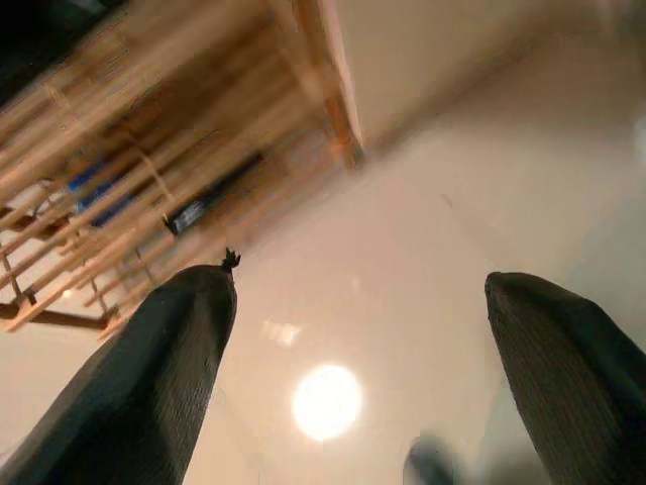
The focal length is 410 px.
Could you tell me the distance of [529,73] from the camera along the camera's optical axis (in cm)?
86.8

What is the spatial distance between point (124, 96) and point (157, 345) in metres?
0.388

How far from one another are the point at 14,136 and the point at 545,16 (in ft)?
3.158

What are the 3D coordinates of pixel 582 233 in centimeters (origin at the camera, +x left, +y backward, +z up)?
(-51.7, -82.1, 1.8)

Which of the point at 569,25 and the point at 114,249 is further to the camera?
the point at 569,25

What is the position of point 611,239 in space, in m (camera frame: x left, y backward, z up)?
(-0.571, -0.815, 0.005)

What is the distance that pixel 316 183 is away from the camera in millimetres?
895

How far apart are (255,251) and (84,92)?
0.537 meters

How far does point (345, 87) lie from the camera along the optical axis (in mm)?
653

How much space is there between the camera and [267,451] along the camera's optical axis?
2.448ft

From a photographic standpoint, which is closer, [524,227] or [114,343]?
[114,343]

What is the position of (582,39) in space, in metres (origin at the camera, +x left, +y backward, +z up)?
(-0.541, -0.858, 0.429)

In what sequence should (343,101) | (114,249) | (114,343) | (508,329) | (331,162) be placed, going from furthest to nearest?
(331,162)
(343,101)
(114,249)
(508,329)
(114,343)

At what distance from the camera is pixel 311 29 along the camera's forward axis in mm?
487

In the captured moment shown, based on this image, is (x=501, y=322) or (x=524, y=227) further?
(x=524, y=227)

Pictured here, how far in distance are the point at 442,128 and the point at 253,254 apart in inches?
19.24

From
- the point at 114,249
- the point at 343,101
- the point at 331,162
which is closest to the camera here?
the point at 114,249

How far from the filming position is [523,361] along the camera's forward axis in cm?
8.4

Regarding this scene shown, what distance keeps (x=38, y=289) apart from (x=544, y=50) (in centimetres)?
103.4

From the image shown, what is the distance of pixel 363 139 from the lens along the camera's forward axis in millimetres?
886

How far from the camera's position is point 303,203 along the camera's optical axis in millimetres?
887

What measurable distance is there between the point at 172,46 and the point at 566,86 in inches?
32.04

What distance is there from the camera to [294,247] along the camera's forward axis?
0.863m
